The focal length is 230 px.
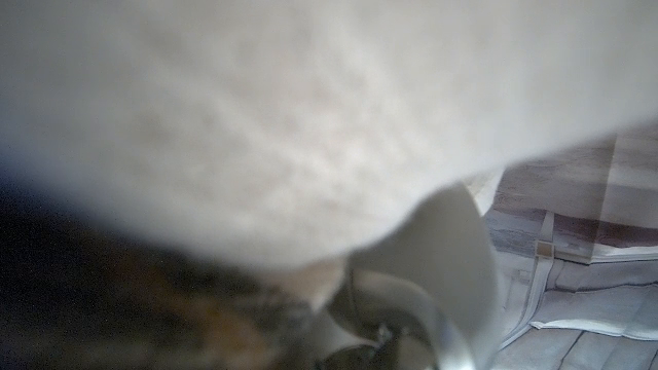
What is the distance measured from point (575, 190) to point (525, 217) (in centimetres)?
8.2

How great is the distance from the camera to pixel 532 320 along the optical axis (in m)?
0.40

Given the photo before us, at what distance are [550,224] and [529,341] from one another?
26.6 centimetres

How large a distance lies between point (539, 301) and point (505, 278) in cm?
6.6

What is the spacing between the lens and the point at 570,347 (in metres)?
0.50

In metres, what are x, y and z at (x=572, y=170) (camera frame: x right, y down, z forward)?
(0.405, -0.031, 0.373)

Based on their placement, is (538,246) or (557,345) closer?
(538,246)

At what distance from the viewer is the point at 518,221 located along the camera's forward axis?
388 millimetres

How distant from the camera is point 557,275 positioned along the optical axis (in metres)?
0.38

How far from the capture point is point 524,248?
15.19 inches

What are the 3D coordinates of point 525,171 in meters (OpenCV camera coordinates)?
(0.339, -0.030, 0.384)

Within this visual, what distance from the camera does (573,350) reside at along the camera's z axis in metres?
0.50

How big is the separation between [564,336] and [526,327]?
158 millimetres

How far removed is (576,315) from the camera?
1.367ft

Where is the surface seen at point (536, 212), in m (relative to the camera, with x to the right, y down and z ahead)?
(0.356, 0.034, 0.384)

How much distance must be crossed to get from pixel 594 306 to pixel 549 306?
4.55 inches

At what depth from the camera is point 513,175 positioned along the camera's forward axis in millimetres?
387

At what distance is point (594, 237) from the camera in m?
0.37

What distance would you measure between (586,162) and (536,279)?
192 millimetres
